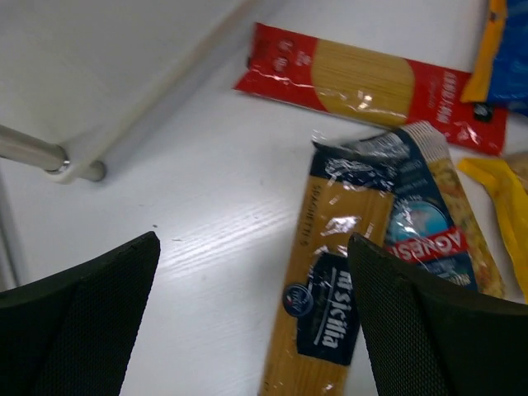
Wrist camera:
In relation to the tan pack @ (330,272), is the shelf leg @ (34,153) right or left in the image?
left
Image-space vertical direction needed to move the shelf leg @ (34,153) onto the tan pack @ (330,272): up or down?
down
